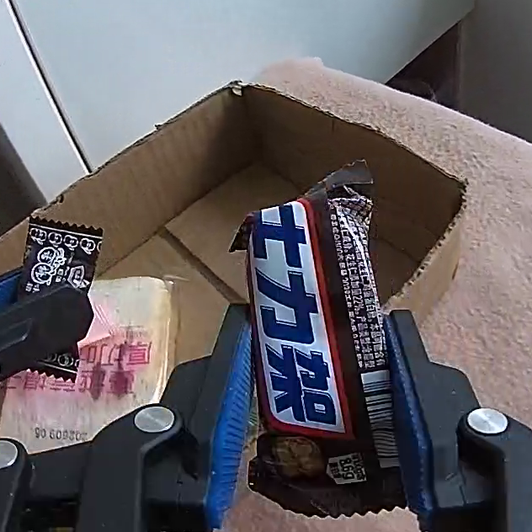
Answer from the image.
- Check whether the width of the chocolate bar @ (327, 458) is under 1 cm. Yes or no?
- No
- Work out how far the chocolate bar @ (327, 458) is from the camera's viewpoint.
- About 9.2 cm
